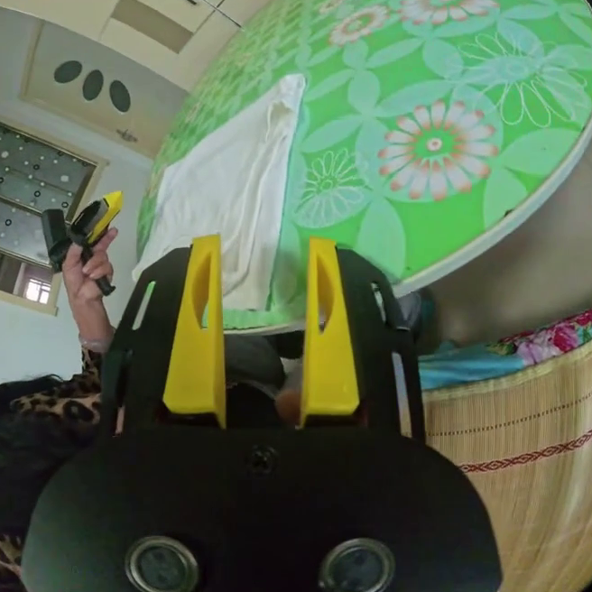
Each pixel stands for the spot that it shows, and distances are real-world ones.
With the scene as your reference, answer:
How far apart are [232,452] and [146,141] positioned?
2.37 meters

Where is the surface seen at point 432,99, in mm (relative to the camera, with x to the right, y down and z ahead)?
(96, -126, 124)

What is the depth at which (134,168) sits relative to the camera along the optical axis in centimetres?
172.1

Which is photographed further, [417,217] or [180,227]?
[180,227]

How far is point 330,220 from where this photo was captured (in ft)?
0.54

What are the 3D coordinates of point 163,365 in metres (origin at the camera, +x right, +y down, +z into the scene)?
(-0.038, 0.021, 0.066)

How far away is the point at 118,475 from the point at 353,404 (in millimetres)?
60

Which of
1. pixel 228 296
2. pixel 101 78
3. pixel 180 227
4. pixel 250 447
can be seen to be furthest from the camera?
pixel 101 78

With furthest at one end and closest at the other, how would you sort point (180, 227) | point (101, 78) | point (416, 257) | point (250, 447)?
point (101, 78) > point (180, 227) > point (416, 257) > point (250, 447)

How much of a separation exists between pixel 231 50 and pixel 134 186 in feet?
5.58

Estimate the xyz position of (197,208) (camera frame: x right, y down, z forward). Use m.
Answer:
(-0.132, -0.116, 0.310)

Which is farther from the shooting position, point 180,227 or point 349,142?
point 180,227

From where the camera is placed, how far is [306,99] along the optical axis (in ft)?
0.68

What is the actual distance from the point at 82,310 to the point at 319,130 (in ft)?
1.38

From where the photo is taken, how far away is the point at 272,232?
0.654 feet

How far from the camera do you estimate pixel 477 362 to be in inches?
12.91

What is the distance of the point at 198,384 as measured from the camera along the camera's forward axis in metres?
0.06

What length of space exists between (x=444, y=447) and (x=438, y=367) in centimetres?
12.8

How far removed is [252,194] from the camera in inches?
8.97

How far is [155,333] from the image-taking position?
0.07 meters

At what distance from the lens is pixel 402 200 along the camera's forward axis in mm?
134

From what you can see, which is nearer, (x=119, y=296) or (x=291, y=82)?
(x=291, y=82)
